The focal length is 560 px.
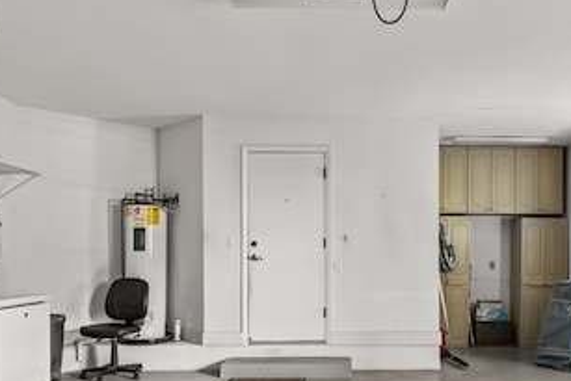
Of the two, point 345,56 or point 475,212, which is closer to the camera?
point 345,56

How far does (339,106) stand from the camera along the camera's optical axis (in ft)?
19.3

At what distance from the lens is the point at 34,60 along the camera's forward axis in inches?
187

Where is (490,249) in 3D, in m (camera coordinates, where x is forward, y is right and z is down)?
(7.94, 3.05, 0.87)

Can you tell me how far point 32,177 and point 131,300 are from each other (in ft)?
5.11

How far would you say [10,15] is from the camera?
3906 millimetres

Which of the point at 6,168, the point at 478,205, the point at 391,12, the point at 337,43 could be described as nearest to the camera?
the point at 391,12

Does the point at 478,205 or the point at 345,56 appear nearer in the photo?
the point at 345,56

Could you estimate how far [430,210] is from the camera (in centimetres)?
615

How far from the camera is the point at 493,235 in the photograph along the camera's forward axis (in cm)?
797

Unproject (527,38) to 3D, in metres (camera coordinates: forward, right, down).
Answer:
(3.85, 1.68, -1.05)

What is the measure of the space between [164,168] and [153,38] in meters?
2.91

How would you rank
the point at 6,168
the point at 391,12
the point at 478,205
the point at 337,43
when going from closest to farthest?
1. the point at 391,12
2. the point at 337,43
3. the point at 6,168
4. the point at 478,205

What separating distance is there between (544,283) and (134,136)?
18.3 feet

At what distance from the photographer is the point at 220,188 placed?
634cm

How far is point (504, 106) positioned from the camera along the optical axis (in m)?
5.59

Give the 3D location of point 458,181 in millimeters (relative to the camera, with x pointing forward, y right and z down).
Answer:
(7495, 2381, -126)

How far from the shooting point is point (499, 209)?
738 cm

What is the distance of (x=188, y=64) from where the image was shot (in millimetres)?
4745

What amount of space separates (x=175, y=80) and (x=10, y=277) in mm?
2663

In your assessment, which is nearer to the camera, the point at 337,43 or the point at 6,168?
the point at 337,43

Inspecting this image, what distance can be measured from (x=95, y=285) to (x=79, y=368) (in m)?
0.95

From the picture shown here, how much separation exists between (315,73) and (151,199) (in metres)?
2.77
